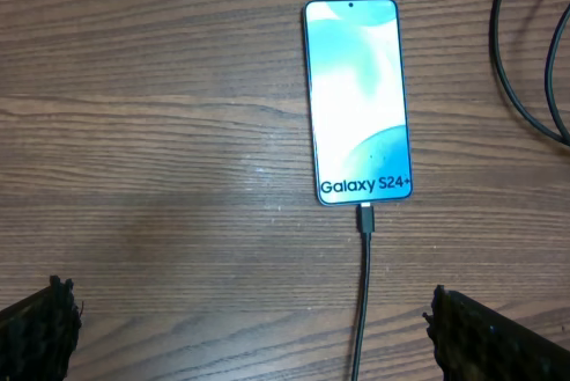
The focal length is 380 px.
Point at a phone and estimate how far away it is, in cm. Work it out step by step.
Location: (350, 26)
Edges: (310, 104), (405, 96)
Size in the image = √((405 − 310)² + (104 − 96)²) = 95 px
Actual size ≈ 7.5 cm
Depth = focal length × actual size / size in the image = 380 × 7.5 / 95 = 30.0 cm
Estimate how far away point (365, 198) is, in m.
0.287
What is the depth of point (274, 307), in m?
0.287
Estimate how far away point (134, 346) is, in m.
0.278
